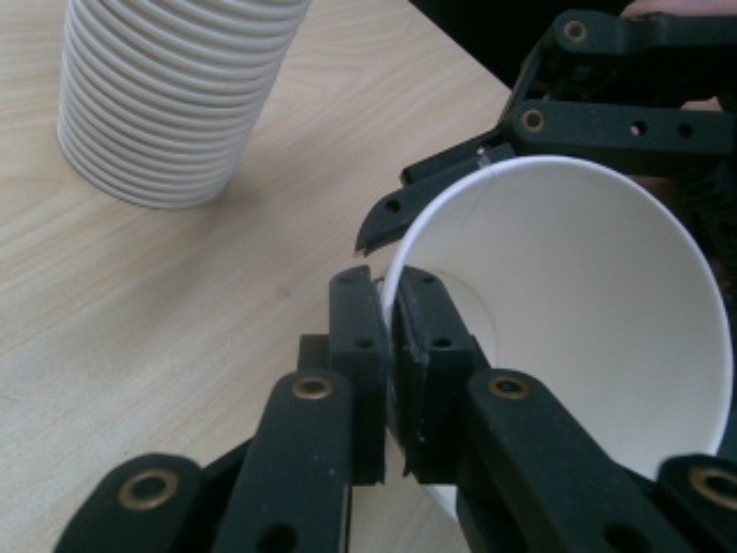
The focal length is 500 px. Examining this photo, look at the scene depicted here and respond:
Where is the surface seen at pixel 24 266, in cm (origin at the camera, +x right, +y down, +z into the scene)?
(-11.2, -0.3, 15.4)

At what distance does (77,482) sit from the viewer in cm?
12.9

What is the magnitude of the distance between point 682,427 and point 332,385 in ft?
0.234

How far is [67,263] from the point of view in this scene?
163mm

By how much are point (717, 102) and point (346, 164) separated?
7.10 inches

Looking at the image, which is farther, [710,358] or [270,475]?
[710,358]

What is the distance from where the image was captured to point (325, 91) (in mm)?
320

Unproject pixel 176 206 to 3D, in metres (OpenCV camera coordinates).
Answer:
(-0.078, -0.029, 0.198)

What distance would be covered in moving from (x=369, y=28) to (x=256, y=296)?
312 millimetres

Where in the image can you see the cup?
(586, 335)

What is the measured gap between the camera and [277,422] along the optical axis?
6.0 centimetres

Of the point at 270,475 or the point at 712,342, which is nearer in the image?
the point at 270,475

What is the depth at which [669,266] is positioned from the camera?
0.324 feet

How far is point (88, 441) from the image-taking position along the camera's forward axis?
136 millimetres

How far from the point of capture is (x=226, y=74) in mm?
159

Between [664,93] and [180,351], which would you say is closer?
[664,93]

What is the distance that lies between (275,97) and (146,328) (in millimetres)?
172

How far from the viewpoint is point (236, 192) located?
8.82 inches
